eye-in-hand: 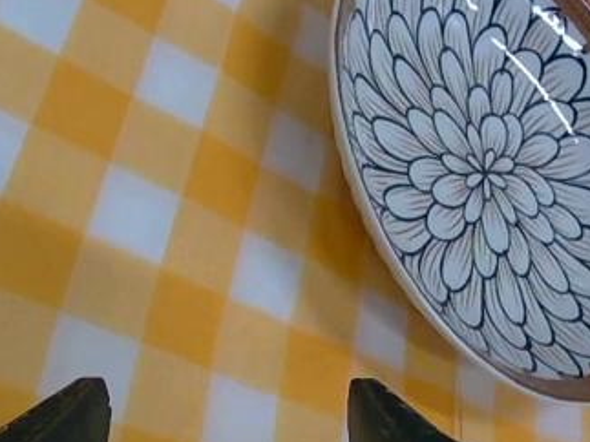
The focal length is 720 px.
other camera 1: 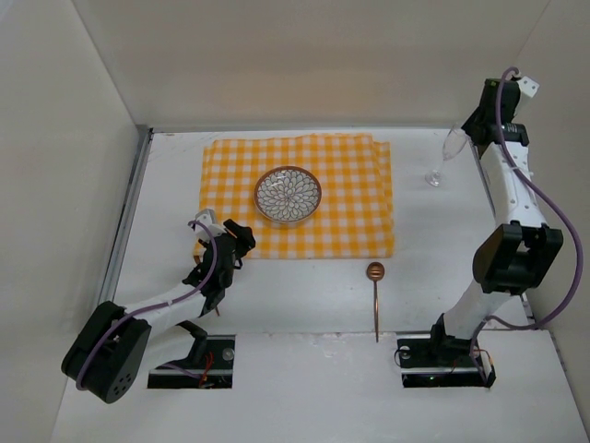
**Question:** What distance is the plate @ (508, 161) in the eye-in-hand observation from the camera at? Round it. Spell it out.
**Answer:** Thirteen inches

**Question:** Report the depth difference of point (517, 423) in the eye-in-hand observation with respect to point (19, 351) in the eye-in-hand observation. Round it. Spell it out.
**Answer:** Four inches

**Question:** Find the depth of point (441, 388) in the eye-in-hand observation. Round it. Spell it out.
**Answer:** Ten inches

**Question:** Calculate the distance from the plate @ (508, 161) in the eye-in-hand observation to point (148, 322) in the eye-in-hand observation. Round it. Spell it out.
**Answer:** Seven inches

